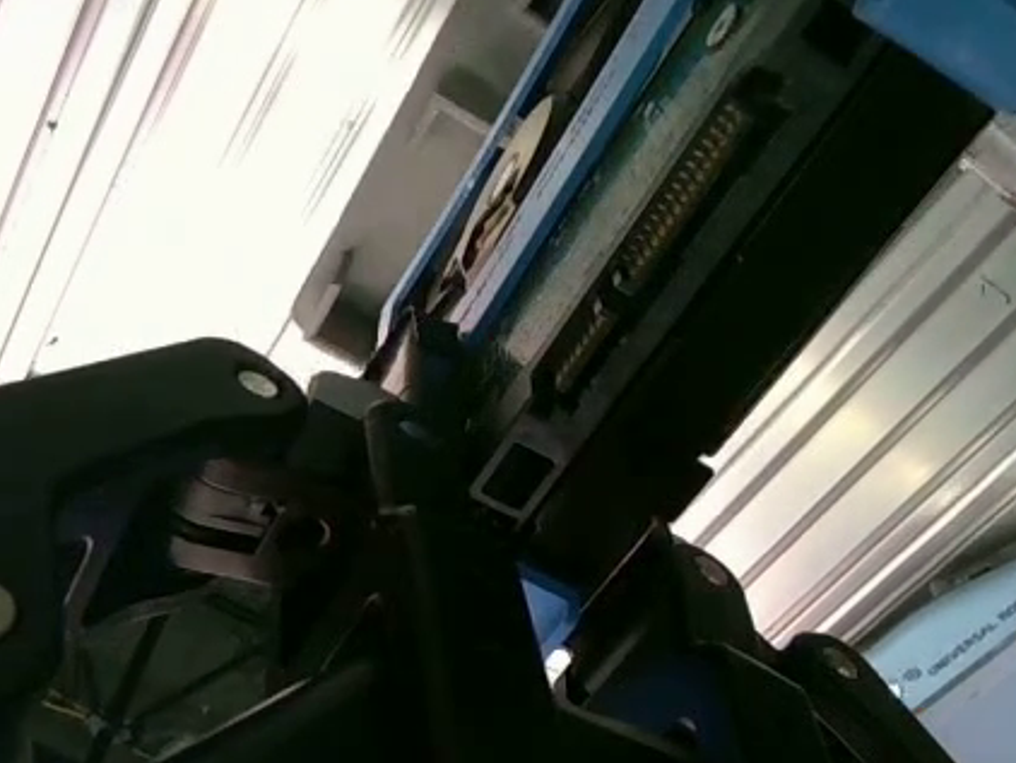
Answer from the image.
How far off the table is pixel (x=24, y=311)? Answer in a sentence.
Its height is 0.000 meters.
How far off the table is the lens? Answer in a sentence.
The camera is at 0.450 meters.
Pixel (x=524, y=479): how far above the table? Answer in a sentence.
It's 0.350 meters up.
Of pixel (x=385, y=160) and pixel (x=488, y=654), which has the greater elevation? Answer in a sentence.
It's pixel (x=488, y=654).
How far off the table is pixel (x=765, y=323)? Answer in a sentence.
Its height is 0.350 meters.
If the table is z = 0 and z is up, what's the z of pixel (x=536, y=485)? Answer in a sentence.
It's 0.350 meters up.
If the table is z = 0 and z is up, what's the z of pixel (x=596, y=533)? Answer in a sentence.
It's 0.350 meters up.
